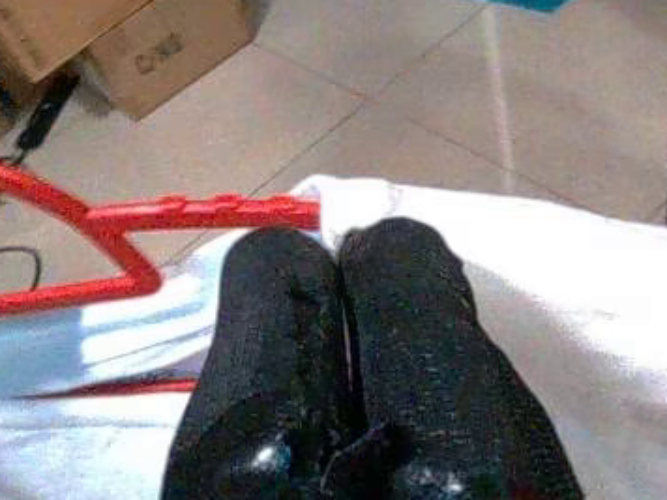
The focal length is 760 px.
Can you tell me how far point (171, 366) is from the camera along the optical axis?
149 millimetres

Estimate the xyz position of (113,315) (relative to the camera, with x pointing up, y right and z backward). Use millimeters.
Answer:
(-13, -44, -152)

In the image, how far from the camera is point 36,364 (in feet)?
0.54

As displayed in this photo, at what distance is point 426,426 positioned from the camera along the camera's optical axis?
0.205 feet

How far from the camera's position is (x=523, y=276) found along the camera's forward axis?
121 mm

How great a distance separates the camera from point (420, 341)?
0.230ft

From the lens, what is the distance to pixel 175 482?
0.208 ft

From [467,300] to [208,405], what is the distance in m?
0.03

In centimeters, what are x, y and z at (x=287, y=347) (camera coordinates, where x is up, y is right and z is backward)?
(-0.9, -0.4, -7.0)

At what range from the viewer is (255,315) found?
0.07 metres

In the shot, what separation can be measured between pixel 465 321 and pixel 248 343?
0.069 feet

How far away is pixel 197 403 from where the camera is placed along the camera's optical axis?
2.70 inches

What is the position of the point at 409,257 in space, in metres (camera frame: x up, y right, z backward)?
(-0.001, 0.008, -0.084)

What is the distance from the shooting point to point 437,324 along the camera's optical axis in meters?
0.07
